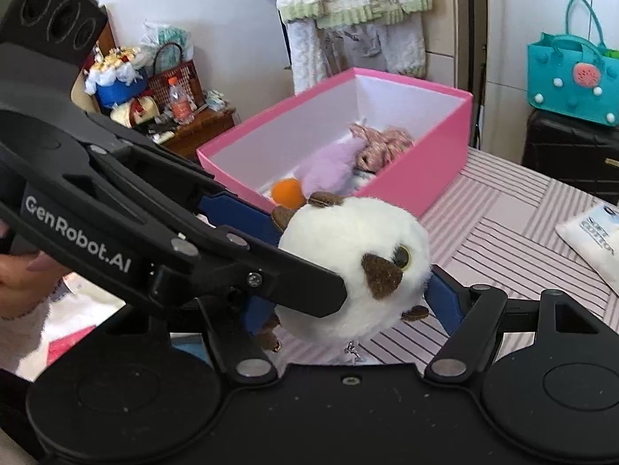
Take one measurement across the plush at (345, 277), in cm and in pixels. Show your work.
Physical size ≈ 6.4 cm
Endpoints: (342, 345), (349, 197)
Size in pixels = √((349 - 342)² + (345 - 197)²) = 148 px
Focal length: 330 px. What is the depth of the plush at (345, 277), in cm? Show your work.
Depth = focal length · physical size / size in pixels = 330 · 6.4 / 148 = 14.3 cm
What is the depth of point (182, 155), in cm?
105.5
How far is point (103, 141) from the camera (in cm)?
10.8
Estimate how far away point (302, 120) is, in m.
0.458
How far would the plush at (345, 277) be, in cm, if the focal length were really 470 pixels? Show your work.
Depth = focal length · physical size / size in pixels = 470 · 6.4 / 148 = 20.3 cm
